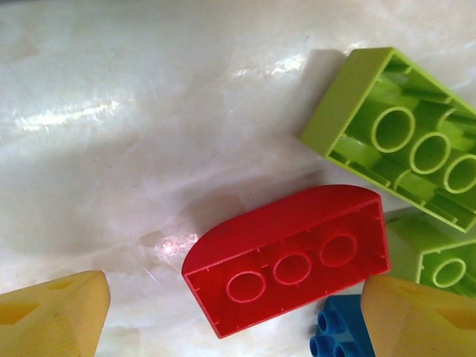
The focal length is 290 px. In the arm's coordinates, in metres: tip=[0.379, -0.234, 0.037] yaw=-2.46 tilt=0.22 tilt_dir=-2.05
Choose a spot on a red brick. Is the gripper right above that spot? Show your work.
Red brick: pixel (286, 256)
Spot straight below the gripper: (235, 287)
Error right in the image ≈ 0.016 m
Error up in the image ≈ 0.010 m
Image right, in the arm's axes = (cos(yaw), sin(yaw)) = (cos(-2.46), sin(-2.46)) = (-0.777, -0.630)
Image up, in the arm's axes = (-sin(yaw), cos(yaw)) = (0.630, -0.777)
Move = error right × image right + error up × image up = 0.016 × (-0.777, -0.630) + 0.010 × (0.630, -0.777) = (-0.006, -0.018) m
Target = tip + move = (0.379, -0.234) + (-0.006, -0.018) = (0.373, -0.252) m
Length of the move = √((-0.006)² + (-0.018)²) = 0.019 m
Lined up (within 0.02 m)? 0.019 < 0.02, so yes
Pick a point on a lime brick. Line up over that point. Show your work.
Lime brick: pixel (401, 134)
Spot straight below the gripper: (235, 287)
Error right in the image ≈ 0.048 m
Error up in the image ≈ 0.048 m
Image right, in the arm's axes = (cos(yaw), sin(yaw)) = (cos(-2.46), sin(-2.46)) = (-0.777, -0.630)
Image up, in the arm's axes = (-sin(yaw), cos(yaw)) = (0.630, -0.777)
Move = error right × image right + error up × image up = 0.048 × (-0.777, -0.630) + 0.048 × (0.630, -0.777) = (-0.007, -0.068) m
Target = tip + move = (0.379, -0.234) + (-0.007, -0.068) = (0.372, -0.302) m
Length of the move = √((-0.007)² + (-0.068)²) = 0.068 m
Lined up before moving (within 0.02 m)? 0.068 ≥ 0.02, so no
